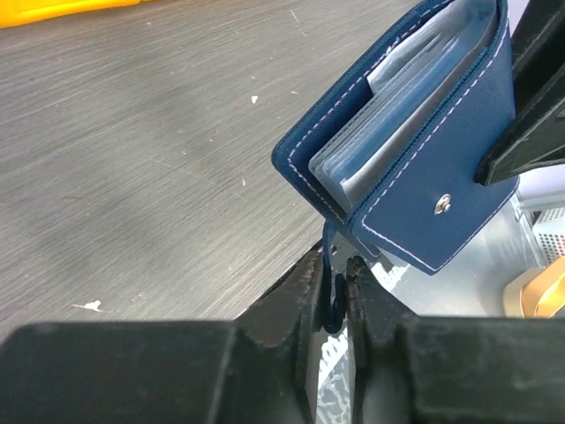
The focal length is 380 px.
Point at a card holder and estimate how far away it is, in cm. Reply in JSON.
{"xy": [425, 209], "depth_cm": 14.0}
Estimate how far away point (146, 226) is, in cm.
35.9
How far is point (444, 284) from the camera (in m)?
0.669
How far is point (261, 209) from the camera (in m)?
0.446
